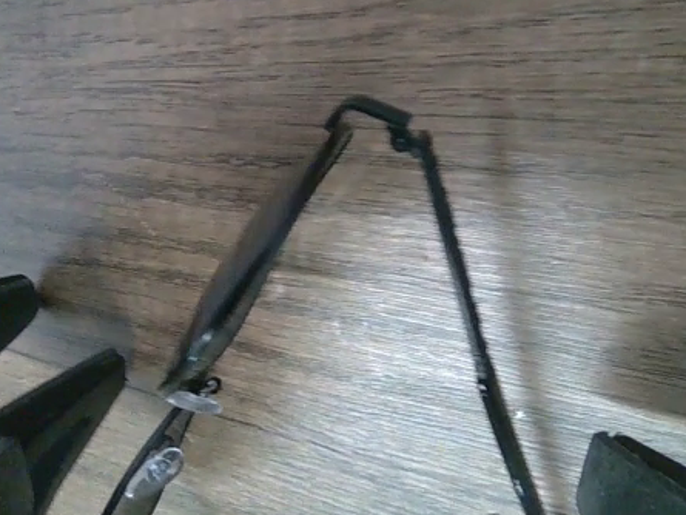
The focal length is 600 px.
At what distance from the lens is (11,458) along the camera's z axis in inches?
3.30

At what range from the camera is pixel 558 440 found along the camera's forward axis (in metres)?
0.119

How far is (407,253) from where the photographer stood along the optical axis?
11.9cm

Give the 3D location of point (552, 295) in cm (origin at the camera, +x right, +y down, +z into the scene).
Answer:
(3.7, 0.7, 11.0)

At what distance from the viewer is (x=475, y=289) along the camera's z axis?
4.55 inches

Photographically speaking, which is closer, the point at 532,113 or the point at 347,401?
the point at 532,113

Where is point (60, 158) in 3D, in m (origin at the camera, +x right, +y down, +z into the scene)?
(-0.072, -0.026, 0.148)

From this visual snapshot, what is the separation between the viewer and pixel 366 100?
4.38 inches

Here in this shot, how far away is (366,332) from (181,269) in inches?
1.92

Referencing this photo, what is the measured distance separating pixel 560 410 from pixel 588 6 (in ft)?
0.233

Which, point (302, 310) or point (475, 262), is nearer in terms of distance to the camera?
point (475, 262)

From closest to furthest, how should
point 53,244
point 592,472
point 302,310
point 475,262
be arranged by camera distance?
point 592,472 < point 475,262 < point 302,310 < point 53,244

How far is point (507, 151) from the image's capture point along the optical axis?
0.343 feet

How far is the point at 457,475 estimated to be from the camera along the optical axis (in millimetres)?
132

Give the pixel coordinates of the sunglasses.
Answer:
[259, 247]

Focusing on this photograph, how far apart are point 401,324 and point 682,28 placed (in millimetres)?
69

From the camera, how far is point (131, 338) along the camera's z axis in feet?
0.527

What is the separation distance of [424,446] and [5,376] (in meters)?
0.146
